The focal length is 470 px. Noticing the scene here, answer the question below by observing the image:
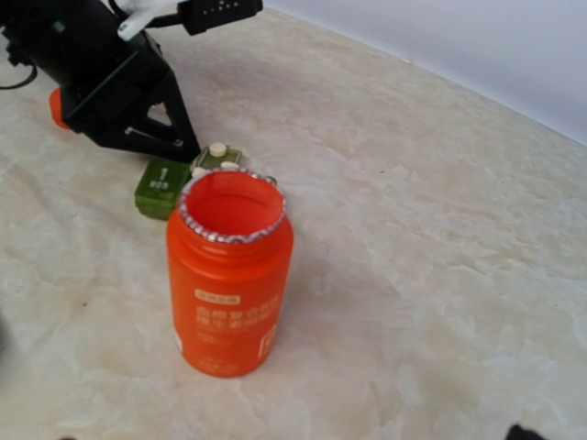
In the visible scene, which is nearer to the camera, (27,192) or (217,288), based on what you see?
(217,288)

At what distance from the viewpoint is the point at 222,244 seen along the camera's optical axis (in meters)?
0.166

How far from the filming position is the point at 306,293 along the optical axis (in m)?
0.280

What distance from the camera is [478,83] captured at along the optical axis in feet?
1.742

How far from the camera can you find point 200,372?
0.771 ft

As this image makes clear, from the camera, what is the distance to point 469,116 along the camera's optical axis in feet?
1.506

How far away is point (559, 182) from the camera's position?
40.2 centimetres

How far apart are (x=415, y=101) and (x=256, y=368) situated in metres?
0.335

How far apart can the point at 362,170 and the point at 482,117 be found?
182 millimetres

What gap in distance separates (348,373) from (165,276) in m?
0.121

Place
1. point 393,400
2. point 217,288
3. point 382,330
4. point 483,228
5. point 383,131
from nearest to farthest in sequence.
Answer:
point 217,288 < point 393,400 < point 382,330 < point 483,228 < point 383,131

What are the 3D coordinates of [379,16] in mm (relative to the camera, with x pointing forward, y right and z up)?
(555, 114, 256)

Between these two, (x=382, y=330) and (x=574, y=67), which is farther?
(x=574, y=67)

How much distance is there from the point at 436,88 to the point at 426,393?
35.6cm

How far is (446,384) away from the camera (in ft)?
0.812

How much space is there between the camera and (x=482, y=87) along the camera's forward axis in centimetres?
53.0

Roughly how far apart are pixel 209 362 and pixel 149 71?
171 millimetres

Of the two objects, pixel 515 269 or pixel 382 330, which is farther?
pixel 515 269

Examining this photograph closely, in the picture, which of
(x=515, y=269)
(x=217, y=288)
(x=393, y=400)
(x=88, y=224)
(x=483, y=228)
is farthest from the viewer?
(x=483, y=228)

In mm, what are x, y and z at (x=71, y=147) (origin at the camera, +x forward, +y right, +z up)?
(345, -170, 57)

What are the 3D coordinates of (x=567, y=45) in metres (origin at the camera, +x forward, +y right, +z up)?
(0.447, 0.303, 0.190)

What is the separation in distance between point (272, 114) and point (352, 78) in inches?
4.67

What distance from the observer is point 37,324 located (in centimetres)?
23.9
